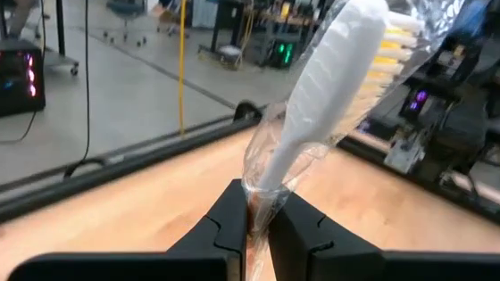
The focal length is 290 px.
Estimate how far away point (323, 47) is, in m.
0.073
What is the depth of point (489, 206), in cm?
54.9
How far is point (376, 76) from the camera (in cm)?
7.1
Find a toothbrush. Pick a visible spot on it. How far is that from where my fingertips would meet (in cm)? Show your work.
Where the fingertips would meet: at (253, 189), depth ≈ 11.0 cm
Toothbrush: at (354, 65), depth ≈ 7.0 cm
Forward = object depth - fingertip depth = 7.0 - 11.0 = -4.0 cm
Right of the fingertips ≈ 2.1 cm
Down from the fingertips ≈ -3.7 cm
Distance = √(forward² + right² + down²) = √((-4.0)² + 2.1² + (-3.7)²) = 5.8 cm
